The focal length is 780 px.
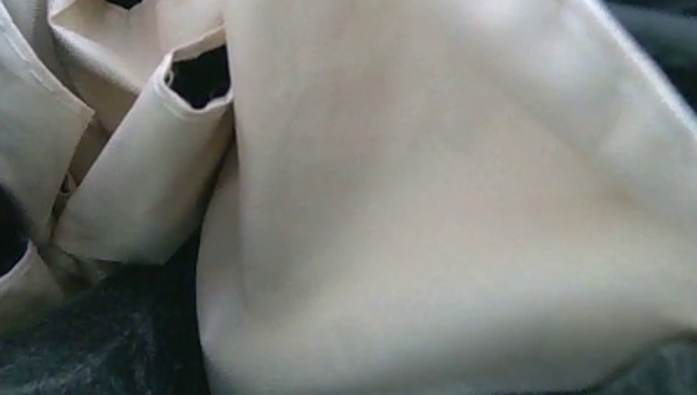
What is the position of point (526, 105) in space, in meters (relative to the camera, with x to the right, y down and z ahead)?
(0.015, -0.008, 0.066)

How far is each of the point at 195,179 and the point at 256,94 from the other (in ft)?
0.061

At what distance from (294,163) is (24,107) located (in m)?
0.033

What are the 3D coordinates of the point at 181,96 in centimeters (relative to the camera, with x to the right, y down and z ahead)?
(-1.9, -1.1, 8.8)

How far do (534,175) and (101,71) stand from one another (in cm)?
5.3

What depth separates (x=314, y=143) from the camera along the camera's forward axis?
82 mm

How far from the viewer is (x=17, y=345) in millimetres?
80

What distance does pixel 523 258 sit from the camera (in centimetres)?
6.8

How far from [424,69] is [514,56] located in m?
0.011

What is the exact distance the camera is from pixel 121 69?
9.1 cm

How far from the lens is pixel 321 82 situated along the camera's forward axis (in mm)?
79

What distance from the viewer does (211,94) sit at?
90 mm

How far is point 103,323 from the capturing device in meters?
0.086

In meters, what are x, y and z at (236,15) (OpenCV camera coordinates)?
(-0.011, -0.019, 0.079)

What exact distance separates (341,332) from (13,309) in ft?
0.141

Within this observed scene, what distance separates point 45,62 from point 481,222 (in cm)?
5.9

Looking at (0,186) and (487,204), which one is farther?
(0,186)

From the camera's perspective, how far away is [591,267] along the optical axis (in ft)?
0.208

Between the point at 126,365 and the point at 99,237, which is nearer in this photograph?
the point at 126,365

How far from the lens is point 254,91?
3.22 inches
